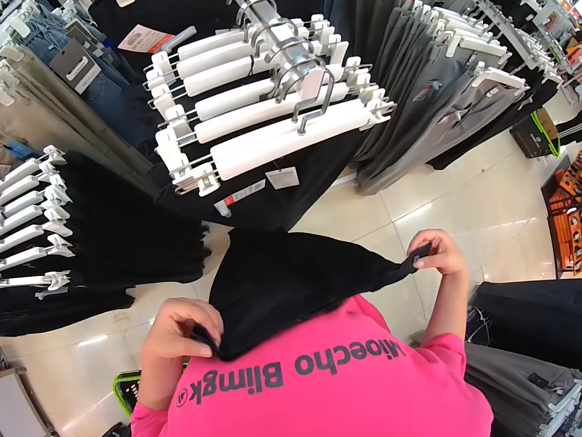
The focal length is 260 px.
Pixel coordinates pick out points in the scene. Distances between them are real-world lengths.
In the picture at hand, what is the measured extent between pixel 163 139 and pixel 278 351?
0.261 metres

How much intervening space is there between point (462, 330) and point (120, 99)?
3.036ft

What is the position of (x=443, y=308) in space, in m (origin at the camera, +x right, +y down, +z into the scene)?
(0.276, 0.156, 0.381)

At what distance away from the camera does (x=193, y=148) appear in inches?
11.03

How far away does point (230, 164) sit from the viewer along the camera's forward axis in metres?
0.265

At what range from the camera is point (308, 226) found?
1.395 metres

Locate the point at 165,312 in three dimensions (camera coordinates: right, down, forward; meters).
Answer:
(-0.139, 0.106, 0.250)

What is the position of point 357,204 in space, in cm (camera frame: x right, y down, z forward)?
(38.1, -8.0, 143.5)

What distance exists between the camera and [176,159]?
0.862ft

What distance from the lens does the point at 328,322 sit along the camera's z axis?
26.5 cm

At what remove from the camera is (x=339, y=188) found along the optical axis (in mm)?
1463

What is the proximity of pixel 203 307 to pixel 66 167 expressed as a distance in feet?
1.150

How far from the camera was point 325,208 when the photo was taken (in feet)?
4.631

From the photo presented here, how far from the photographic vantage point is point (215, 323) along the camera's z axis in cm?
24.5

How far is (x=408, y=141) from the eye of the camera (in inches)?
28.43

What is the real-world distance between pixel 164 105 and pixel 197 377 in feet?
1.051
